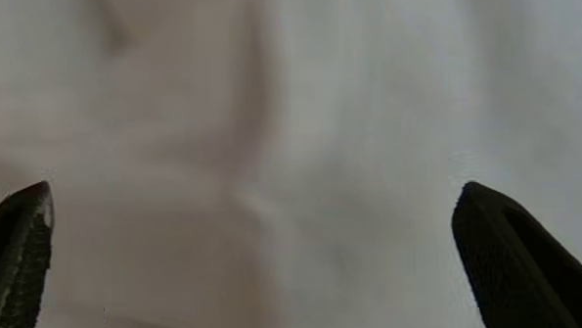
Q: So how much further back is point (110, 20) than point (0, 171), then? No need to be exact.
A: 55 millimeters
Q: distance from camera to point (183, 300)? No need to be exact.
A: 214 millimeters
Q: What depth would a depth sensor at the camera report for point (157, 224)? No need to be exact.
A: 225 millimeters
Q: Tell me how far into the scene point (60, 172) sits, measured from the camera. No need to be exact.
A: 217 millimeters
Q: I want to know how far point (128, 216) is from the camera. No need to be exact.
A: 221 millimeters
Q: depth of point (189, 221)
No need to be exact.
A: 232 millimeters
